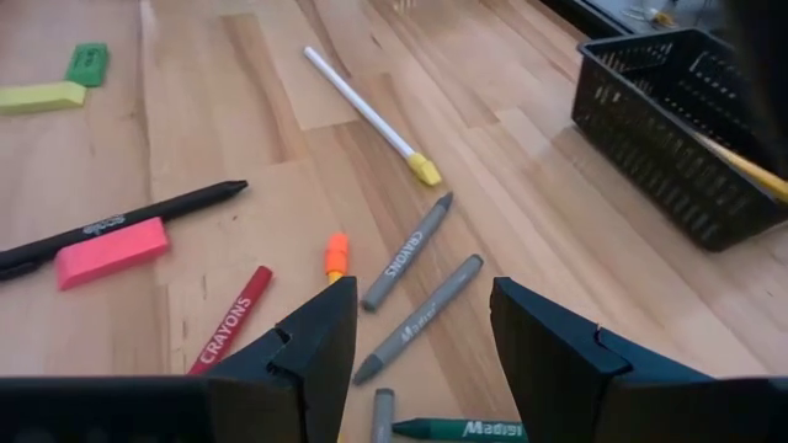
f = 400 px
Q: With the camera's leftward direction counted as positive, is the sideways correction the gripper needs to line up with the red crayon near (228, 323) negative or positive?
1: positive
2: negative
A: 1: positive
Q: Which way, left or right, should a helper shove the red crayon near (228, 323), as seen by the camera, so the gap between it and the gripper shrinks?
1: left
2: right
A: 2: right
